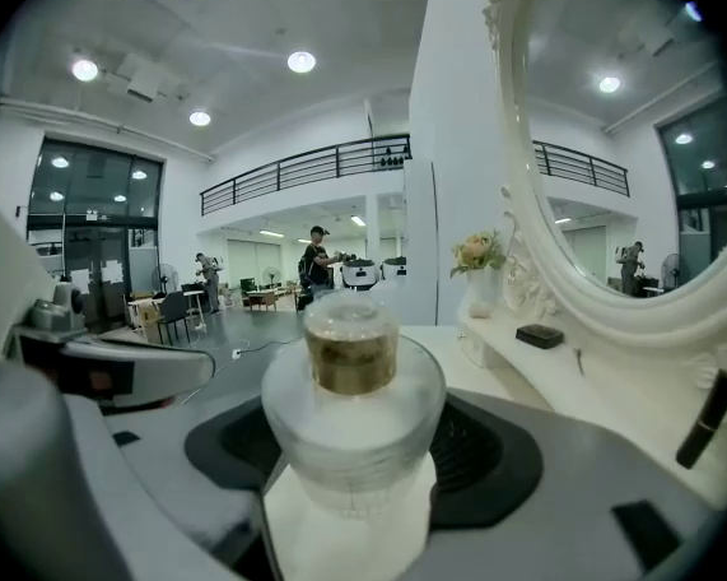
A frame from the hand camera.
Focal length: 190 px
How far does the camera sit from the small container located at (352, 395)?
roughly 0.063 m
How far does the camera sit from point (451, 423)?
roughly 0.064 m
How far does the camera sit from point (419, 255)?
roughly 1.584 m
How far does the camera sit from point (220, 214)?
roughly 4.100 m
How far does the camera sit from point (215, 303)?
roughly 3.680 m
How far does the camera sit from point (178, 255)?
roughly 3.756 m
